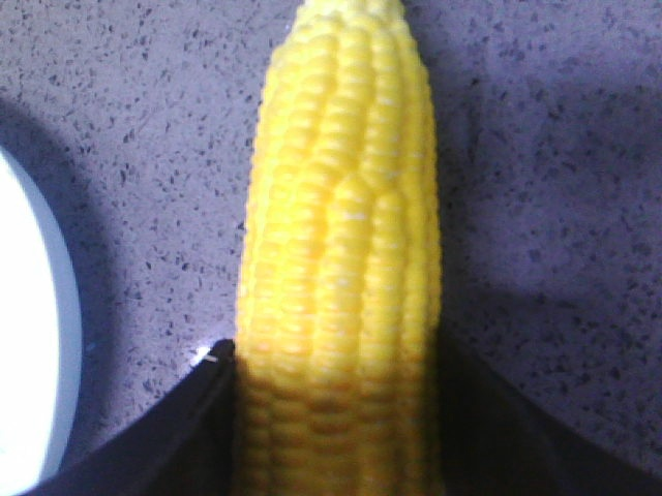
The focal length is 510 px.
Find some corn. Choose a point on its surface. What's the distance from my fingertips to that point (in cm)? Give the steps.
Where the fingertips would meet: at (340, 375), depth: about 11.7 cm
Corn: at (338, 299), depth: about 9.4 cm
Forward = object depth - fingertip depth = 9.4 - 11.7 = -2.3 cm
Right of the fingertips: about -0.1 cm
Down from the fingertips: about -2.0 cm
Total distance = sqrt(forward^2 + right^2 + down^2) = sqrt((-2.3)^2 + (-0.1)^2 + (-2.0)^2) = 3.0 cm
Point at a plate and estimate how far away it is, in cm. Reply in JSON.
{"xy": [39, 309], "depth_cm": 15.3}
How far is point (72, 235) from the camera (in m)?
0.170
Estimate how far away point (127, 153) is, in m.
0.169
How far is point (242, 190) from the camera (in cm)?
15.6
